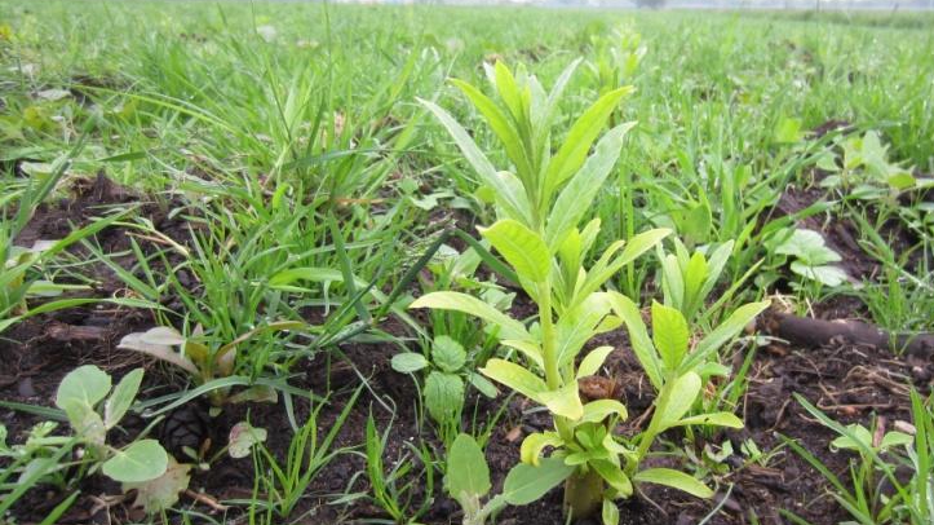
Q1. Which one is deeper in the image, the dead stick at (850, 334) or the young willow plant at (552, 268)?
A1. The dead stick is further away.

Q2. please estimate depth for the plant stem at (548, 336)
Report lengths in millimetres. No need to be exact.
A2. Roughly 375 mm.

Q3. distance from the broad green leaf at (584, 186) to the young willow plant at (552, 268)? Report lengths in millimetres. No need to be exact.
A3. Close to 51 mm.

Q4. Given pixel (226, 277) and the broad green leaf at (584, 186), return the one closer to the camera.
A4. The broad green leaf at (584, 186), I think.

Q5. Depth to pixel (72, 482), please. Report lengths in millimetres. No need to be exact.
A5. About 394 mm from the camera.

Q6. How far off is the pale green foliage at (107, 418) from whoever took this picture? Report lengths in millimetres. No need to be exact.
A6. Maybe 399 mm.

